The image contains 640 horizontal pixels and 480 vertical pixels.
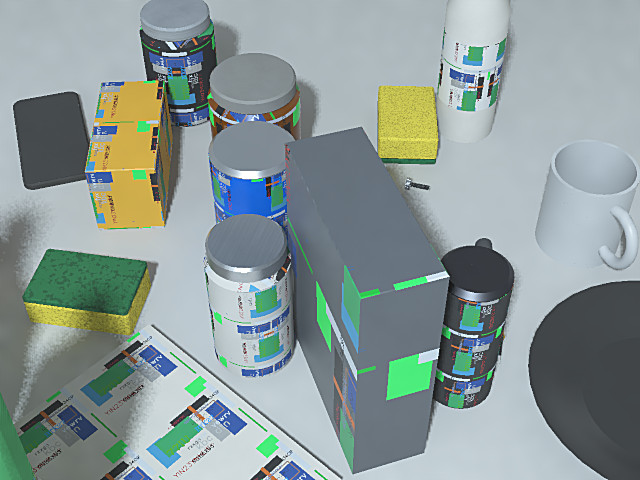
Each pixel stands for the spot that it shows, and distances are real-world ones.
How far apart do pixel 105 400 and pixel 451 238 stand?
0.340 metres

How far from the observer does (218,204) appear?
2.622 ft

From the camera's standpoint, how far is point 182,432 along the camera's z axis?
70.2cm

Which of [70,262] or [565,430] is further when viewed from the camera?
[70,262]

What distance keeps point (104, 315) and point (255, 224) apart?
165 millimetres

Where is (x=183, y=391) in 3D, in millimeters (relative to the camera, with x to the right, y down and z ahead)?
(-106, 117, 728)

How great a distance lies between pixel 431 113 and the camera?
936 mm

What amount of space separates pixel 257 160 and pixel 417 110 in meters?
0.237

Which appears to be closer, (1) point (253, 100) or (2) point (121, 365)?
(2) point (121, 365)

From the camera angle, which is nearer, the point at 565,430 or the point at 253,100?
the point at 565,430

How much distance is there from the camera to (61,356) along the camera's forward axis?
30.10 inches

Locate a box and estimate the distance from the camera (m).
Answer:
(363, 296), 0.549 m

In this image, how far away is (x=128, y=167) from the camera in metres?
0.818

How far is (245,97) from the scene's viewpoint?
32.31 inches

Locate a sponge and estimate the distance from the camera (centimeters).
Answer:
[87,291], 77.1 centimeters

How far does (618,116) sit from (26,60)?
65.1 centimetres

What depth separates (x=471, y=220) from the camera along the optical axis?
2.872ft

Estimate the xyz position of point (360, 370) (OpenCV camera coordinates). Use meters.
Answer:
(0.026, 0.083, 0.599)

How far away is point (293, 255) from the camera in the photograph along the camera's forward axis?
710mm
